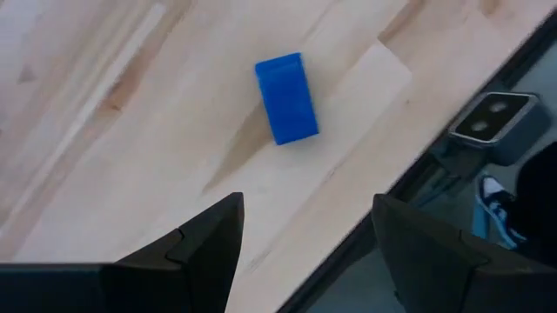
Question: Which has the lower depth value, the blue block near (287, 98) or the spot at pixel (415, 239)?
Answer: spot at pixel (415, 239)

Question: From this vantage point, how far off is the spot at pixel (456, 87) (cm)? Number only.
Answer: 23.5

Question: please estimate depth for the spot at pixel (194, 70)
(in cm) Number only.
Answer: 21.4

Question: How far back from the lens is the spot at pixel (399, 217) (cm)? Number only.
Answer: 8.2

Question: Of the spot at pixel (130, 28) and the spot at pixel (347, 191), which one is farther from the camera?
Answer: spot at pixel (347, 191)

